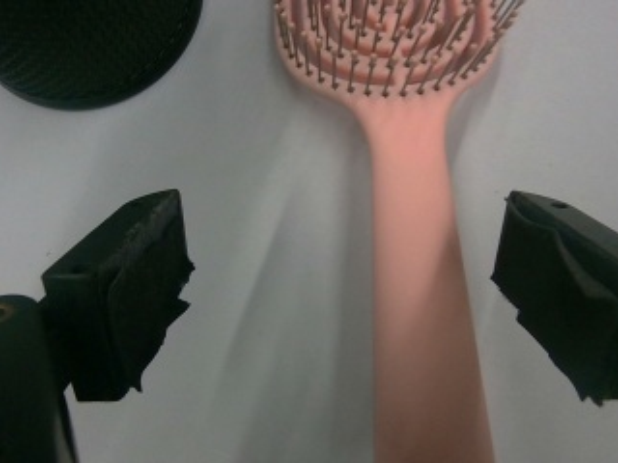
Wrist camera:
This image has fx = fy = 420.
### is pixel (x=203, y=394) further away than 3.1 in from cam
Yep.

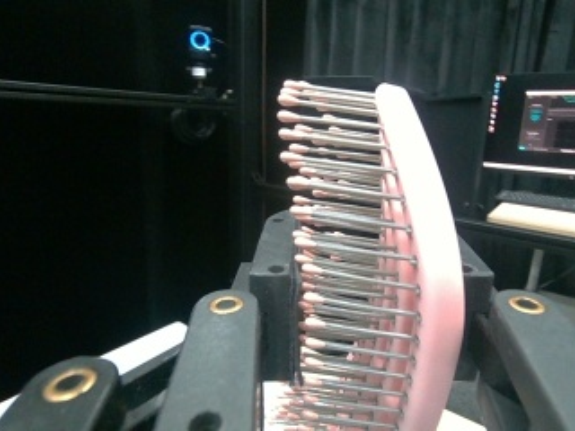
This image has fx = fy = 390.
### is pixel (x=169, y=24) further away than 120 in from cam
Nope.

